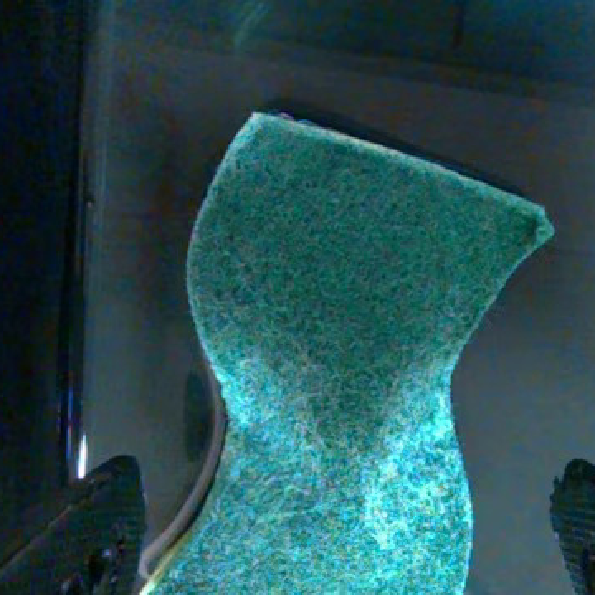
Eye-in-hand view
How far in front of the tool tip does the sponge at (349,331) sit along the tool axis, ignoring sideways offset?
about 27 millimetres

